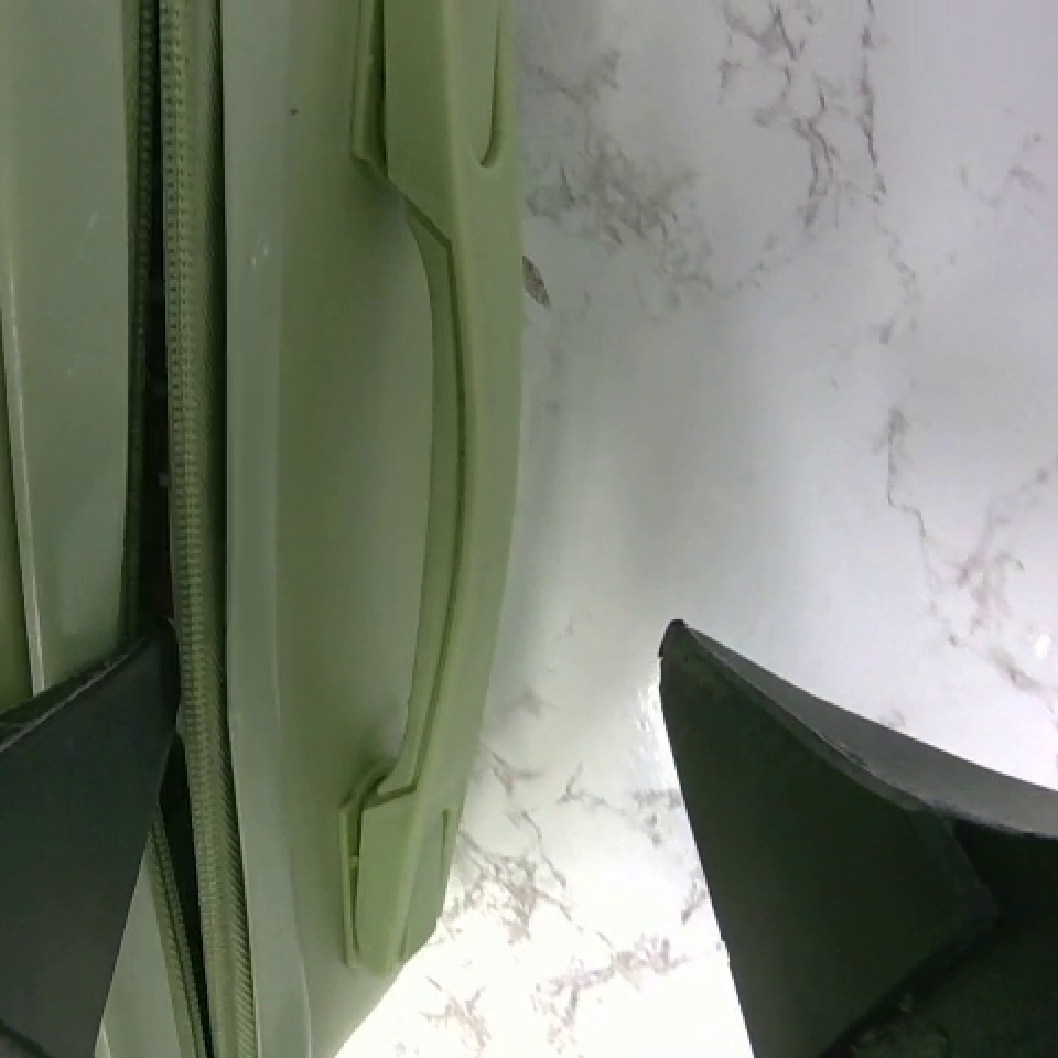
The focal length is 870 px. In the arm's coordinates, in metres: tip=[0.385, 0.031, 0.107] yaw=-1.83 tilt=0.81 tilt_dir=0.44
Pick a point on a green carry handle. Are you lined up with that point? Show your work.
Green carry handle: at (437, 122)
Where the gripper would land if it went straight down: (445, 633)
Error right in the image: about 0.002 m
Error up in the image: about 0.084 m
Image right, in the arm's axes = (cos(yaw), sin(yaw)) = (cos(-1.83), sin(-1.83)) = (-0.256, -0.967)
Image up, in the arm's axes = (-sin(yaw), cos(yaw)) = (0.967, -0.256)
Move = error right * image right + error up * image up = 0.002 * (-0.256, -0.967) + 0.084 * (0.967, -0.256) = (0.081, -0.023) m
Target = tip + move = (0.385, 0.031) + (0.081, -0.023) = (0.466, 0.008) m
Distance to move = sqrt(0.081^2 + (-0.023)^2) = 0.084 m
Lined up (within 0.02 m)? 0.084 >= 0.02, so no
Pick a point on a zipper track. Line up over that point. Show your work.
Zipper track: at (192, 144)
Where the gripper would land if it went straight down: (445, 633)
Error right in the image: about -0.015 m
Error up in the image: about 0.079 m
Image right, in the arm's axes = (cos(yaw), sin(yaw)) = (cos(-1.83), sin(-1.83)) = (-0.256, -0.967)
Image up, in the arm's axes = (-sin(yaw), cos(yaw)) = (0.967, -0.256)
Move = error right * image right + error up * image up = -0.015 * (-0.256, -0.967) + 0.079 * (0.967, -0.256) = (0.080, -0.006) m
Target = tip + move = (0.385, 0.031) + (0.080, -0.006) = (0.465, 0.025) m
Distance to move = sqrt(0.080^2 + (-0.006)^2) = 0.080 m
Lined up before moving (within 0.02 m)? 0.080 >= 0.02, so no
